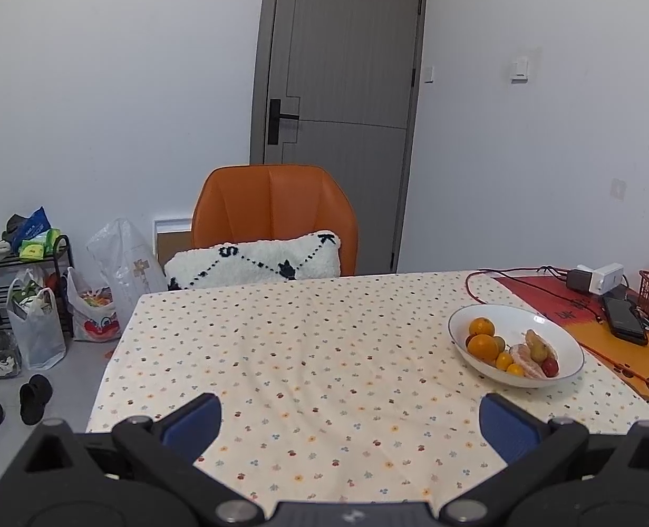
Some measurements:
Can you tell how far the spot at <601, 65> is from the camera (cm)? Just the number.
87.1
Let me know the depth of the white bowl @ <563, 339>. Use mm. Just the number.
503
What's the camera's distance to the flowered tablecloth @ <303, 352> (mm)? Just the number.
507
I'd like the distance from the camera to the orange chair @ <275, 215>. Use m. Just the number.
1.134
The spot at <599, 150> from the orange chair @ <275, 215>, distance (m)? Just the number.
1.010
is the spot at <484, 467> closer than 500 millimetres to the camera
Yes.
